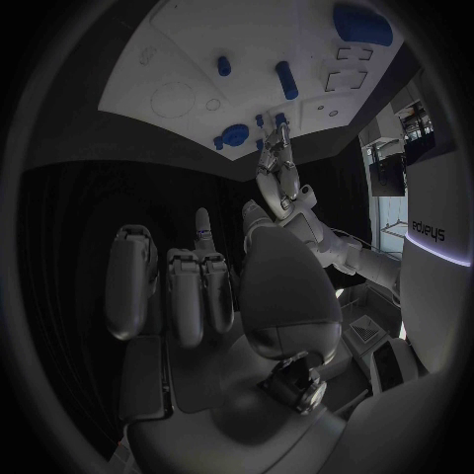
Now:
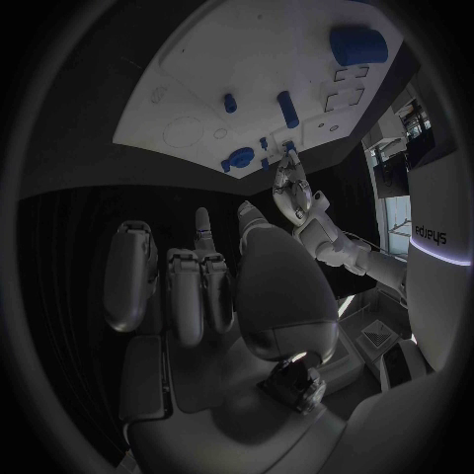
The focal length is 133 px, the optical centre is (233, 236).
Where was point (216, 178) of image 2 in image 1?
[208, 157]
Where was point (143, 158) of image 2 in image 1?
[130, 129]
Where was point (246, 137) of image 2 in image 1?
[241, 112]
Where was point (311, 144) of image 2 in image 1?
[309, 129]
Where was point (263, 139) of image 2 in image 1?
[259, 117]
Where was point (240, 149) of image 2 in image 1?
[234, 125]
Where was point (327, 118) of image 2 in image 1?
[327, 101]
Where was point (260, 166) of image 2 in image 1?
[255, 148]
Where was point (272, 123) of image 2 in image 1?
[269, 98]
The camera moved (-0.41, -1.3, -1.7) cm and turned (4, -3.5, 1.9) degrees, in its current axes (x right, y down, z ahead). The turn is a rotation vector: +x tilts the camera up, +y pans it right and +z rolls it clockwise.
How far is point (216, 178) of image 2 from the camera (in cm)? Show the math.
Match in image 1: (208, 157)
Lens distortion: too large to triangulate
Estimated depth ≈ 39.7 cm
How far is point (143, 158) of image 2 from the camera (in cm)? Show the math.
Match in image 1: (130, 129)
Lens distortion: too large to triangulate
Estimated depth ≈ 18.2 cm
